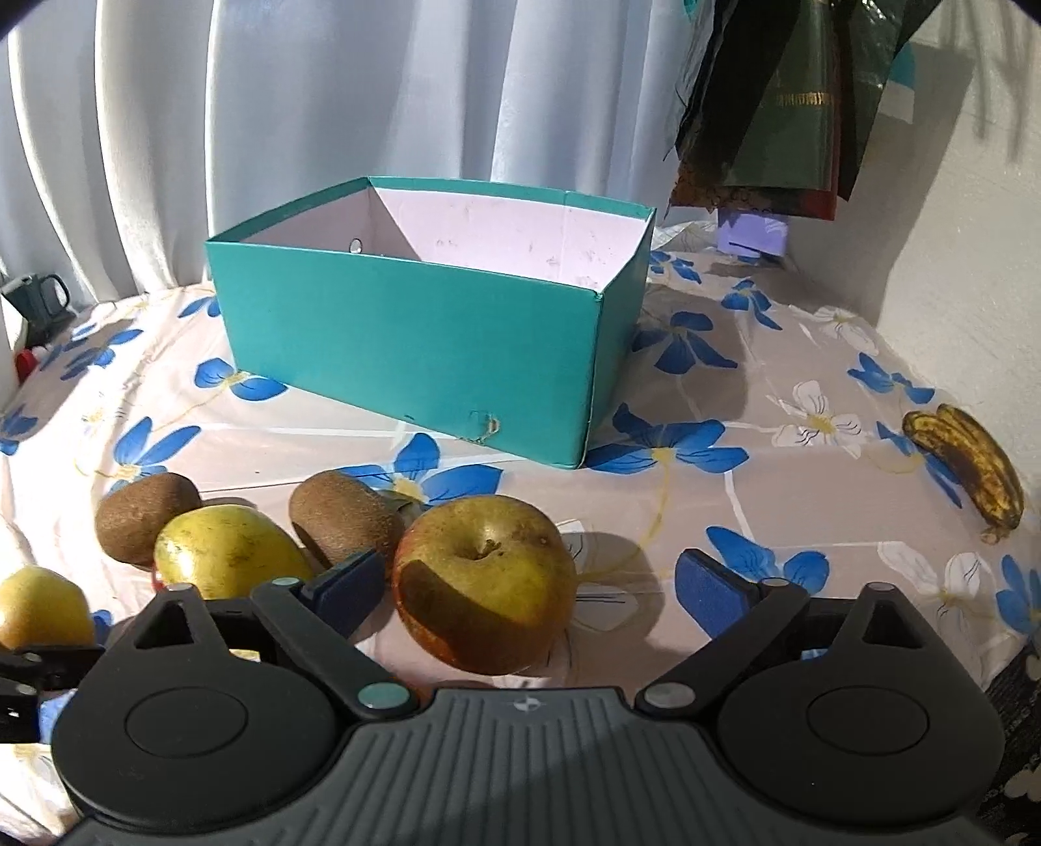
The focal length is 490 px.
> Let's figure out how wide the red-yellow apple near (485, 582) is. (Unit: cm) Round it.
Something like 7 centimeters.
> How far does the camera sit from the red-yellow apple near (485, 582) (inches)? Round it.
Around 6 inches.
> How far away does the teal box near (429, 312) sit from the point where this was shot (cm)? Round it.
About 24 centimeters from the camera.
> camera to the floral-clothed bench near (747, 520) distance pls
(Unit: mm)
Looks like 251 millimeters.
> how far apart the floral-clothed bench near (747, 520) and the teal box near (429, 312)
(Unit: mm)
I get 207 millimeters.
